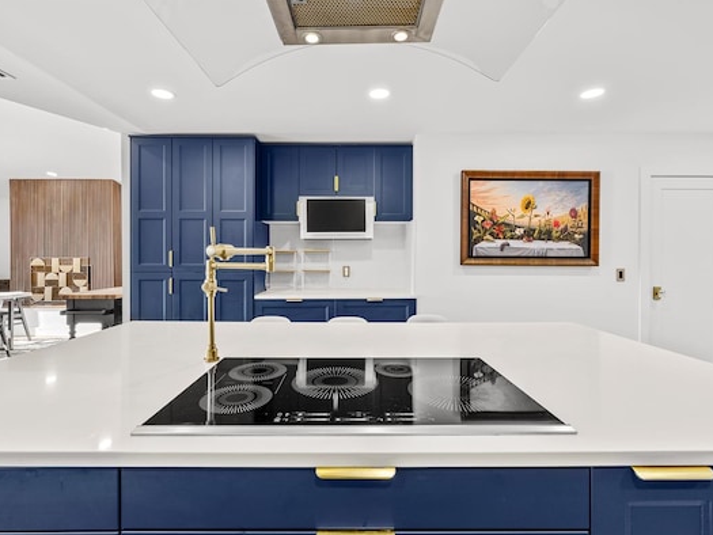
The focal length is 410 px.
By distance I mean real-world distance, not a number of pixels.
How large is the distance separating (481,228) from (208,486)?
351 cm

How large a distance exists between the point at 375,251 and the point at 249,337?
113 inches

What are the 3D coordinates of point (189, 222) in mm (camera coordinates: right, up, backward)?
(-1581, 432, -3826)

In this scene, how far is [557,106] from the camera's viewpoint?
10.2 feet

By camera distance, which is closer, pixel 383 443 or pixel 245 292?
pixel 383 443

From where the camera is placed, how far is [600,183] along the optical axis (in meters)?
3.83

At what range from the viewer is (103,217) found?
7.92 meters

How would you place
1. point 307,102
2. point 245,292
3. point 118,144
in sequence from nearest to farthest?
point 307,102, point 245,292, point 118,144

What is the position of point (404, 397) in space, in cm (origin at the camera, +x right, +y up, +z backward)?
(11, -31, -98)

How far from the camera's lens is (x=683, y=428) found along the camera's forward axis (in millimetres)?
807

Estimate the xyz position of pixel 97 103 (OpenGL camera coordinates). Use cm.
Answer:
(-193, 122, -298)

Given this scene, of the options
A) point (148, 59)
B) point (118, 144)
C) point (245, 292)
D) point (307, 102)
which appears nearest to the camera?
point (148, 59)

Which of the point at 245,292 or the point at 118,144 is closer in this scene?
the point at 245,292

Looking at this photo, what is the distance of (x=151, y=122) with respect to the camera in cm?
343

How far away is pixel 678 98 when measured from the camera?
9.74ft

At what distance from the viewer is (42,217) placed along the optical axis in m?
7.88

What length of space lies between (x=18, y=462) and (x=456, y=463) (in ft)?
2.54

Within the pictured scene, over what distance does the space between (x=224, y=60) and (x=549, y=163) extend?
3.50m

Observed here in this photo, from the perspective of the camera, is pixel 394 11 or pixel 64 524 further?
pixel 394 11

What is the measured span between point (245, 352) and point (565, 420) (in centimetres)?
101

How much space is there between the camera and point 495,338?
1.67m

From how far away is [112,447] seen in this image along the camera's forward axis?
2.38 feet

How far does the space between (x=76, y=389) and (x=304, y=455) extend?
2.20ft
